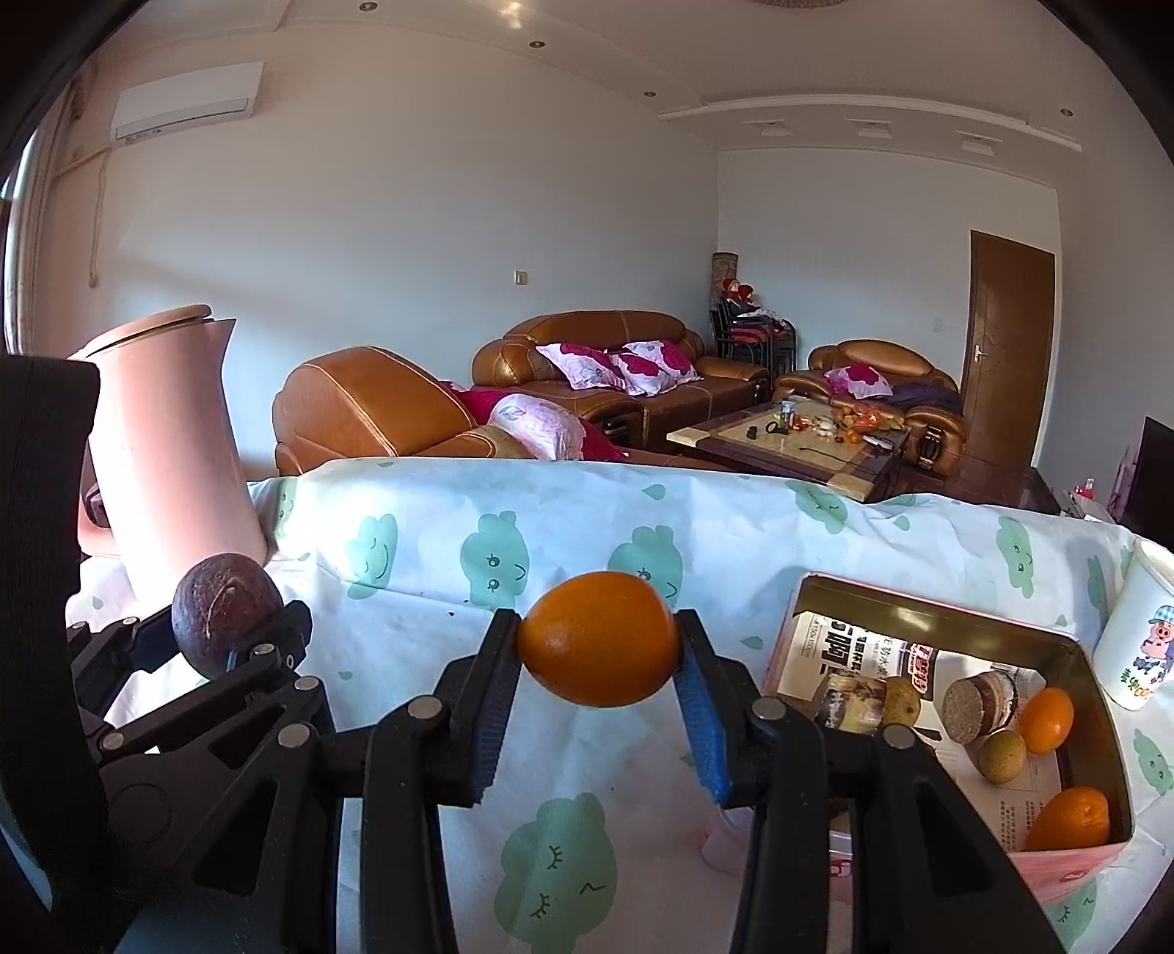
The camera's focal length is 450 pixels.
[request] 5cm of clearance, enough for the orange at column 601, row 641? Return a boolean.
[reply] True
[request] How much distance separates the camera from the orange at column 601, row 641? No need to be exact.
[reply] 10cm.
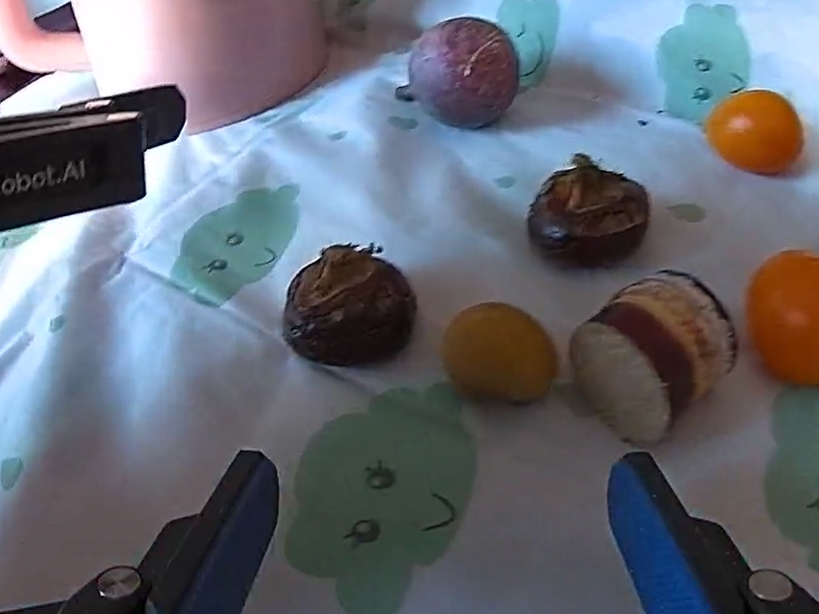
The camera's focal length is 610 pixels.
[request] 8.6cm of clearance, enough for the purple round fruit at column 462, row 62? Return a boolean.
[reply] True
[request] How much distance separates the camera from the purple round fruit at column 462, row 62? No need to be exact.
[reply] 23cm.
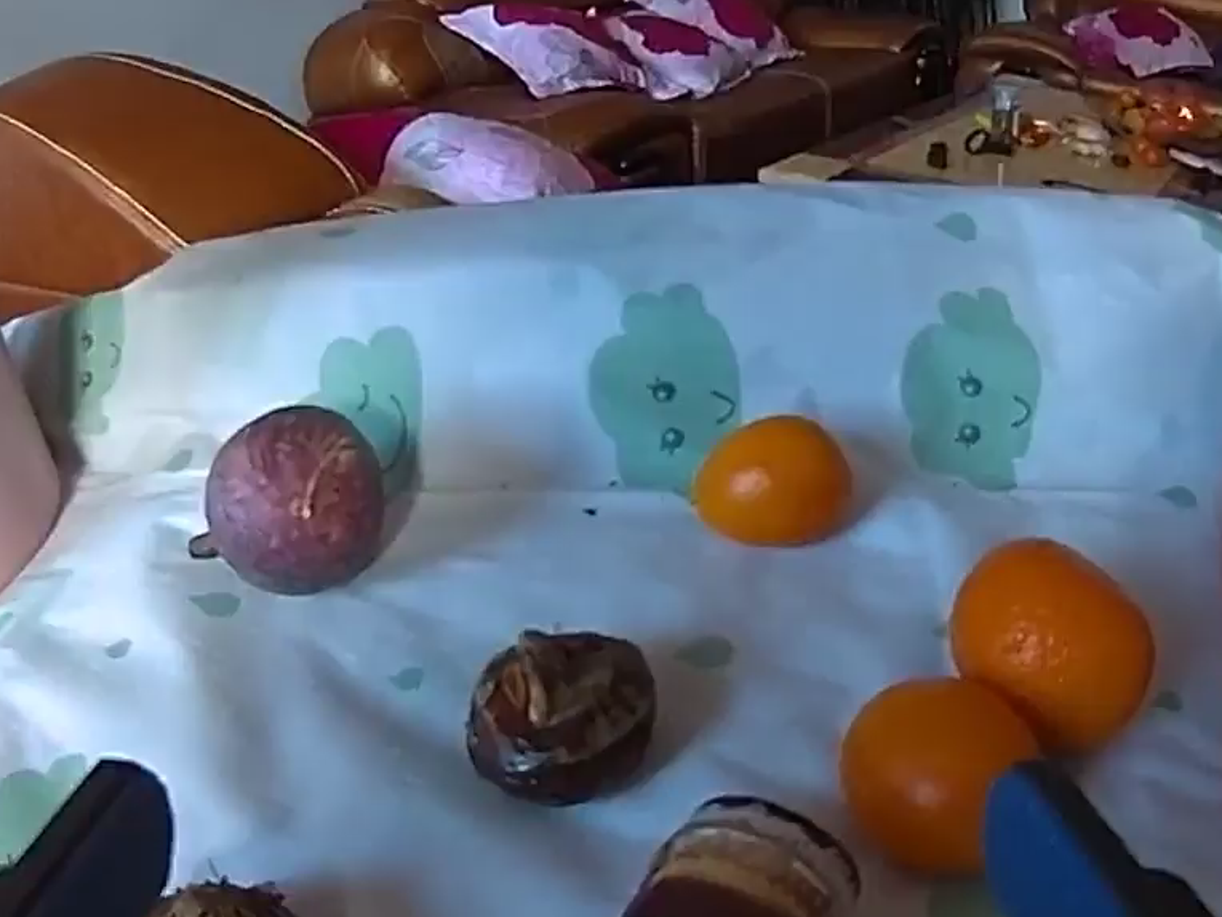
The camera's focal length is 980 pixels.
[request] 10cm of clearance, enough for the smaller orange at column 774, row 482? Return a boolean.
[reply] True
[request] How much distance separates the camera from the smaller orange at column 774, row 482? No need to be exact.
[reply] 25cm.
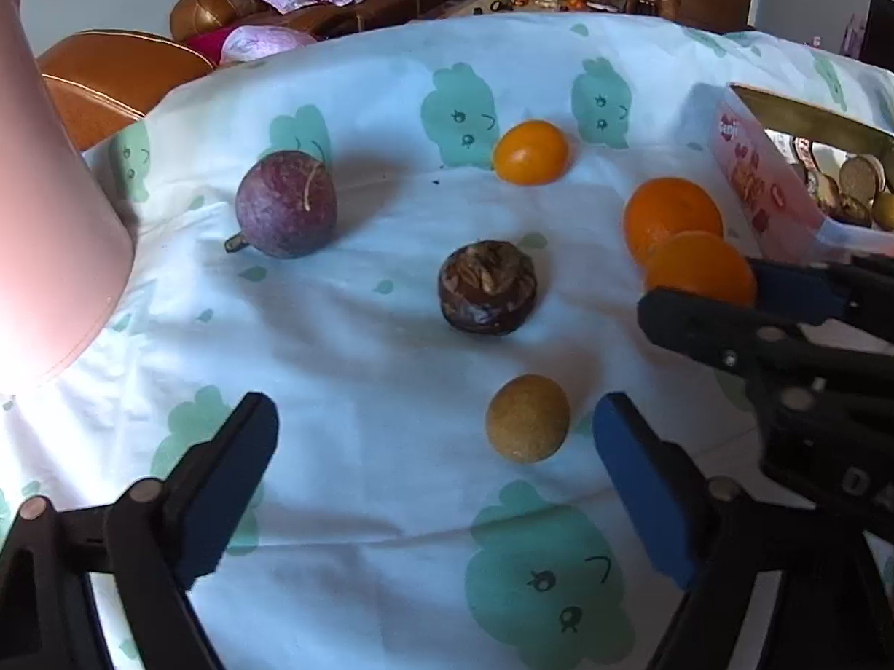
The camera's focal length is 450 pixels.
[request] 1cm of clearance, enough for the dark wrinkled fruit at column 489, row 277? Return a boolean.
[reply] False
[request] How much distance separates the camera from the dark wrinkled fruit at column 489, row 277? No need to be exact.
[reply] 16cm.
